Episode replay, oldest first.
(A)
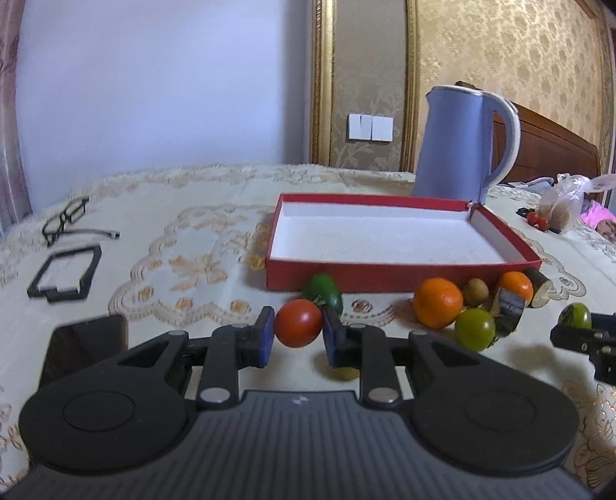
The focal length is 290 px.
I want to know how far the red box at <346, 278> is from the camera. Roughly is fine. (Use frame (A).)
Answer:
248 mm
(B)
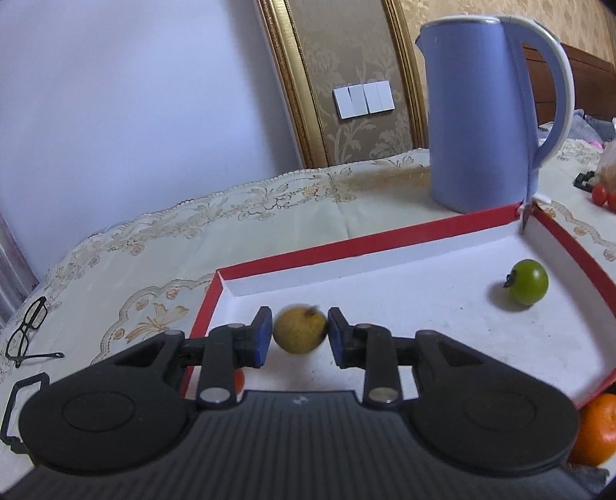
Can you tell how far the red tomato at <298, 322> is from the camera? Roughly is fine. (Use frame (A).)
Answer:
137 mm
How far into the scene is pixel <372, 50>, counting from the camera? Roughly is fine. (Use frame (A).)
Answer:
811 mm
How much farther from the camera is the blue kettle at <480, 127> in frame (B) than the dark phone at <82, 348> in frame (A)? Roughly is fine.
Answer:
73 mm
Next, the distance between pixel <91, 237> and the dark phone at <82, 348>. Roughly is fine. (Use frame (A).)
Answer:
248 mm
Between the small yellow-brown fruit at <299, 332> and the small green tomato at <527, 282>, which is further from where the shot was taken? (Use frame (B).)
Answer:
the small green tomato
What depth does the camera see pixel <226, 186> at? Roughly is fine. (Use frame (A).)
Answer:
555 mm
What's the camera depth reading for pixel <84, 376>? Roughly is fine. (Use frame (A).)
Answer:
56 mm
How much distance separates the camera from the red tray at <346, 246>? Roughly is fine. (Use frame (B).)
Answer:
249 mm
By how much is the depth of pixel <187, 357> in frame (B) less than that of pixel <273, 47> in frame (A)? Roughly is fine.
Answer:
737 mm
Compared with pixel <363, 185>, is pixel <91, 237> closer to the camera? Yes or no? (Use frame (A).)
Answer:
yes
